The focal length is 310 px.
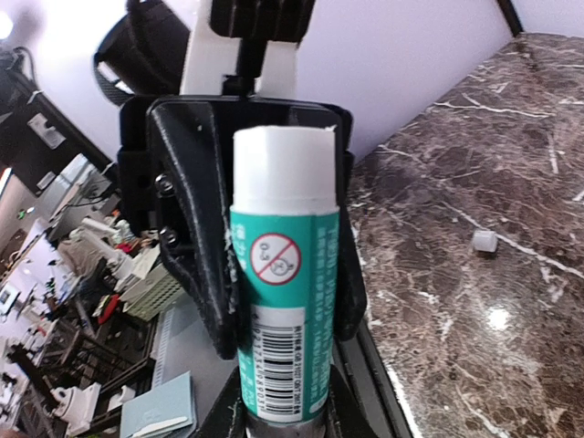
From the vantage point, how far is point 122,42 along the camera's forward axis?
14.3 centimetres

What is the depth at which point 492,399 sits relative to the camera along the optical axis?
8.10 inches

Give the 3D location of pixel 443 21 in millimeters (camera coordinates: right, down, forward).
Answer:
(372, -463, 564)

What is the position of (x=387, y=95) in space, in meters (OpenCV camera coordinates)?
(0.231, -0.277, 0.635)

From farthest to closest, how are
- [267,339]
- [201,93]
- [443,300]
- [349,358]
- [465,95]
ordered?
[465,95] → [349,358] → [443,300] → [201,93] → [267,339]

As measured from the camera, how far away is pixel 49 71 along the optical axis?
496mm

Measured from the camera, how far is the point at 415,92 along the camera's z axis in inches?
25.12

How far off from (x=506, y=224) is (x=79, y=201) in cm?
100.3

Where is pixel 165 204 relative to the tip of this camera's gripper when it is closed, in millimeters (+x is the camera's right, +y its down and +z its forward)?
(-41, -57, 9)

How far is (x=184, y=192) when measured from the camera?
0.244ft

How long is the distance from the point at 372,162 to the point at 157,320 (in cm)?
67.2

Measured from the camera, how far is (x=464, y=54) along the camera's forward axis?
603mm

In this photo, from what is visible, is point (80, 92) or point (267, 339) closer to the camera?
point (267, 339)

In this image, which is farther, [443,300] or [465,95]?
[465,95]

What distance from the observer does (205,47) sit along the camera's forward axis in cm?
11.2

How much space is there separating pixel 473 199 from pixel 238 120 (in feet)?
1.24

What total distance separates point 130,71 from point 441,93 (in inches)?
27.96

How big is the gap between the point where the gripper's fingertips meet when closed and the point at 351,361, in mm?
286

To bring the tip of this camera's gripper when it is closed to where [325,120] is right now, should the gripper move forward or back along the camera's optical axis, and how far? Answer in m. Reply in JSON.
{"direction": "forward", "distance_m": 0.019}

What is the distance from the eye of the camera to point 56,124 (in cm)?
54.4

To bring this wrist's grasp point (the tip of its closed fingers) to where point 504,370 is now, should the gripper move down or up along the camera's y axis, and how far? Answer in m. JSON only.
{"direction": "down", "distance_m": 0.088}

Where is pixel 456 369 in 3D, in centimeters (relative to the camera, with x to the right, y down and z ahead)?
(17.0, 14.7, 25.1)

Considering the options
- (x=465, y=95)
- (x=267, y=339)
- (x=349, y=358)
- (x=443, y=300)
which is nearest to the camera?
(x=267, y=339)

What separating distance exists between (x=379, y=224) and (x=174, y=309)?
1.813 ft

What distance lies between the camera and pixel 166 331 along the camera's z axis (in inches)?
27.36

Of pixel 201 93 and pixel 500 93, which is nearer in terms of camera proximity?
pixel 201 93

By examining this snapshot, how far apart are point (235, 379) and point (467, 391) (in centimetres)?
26.8
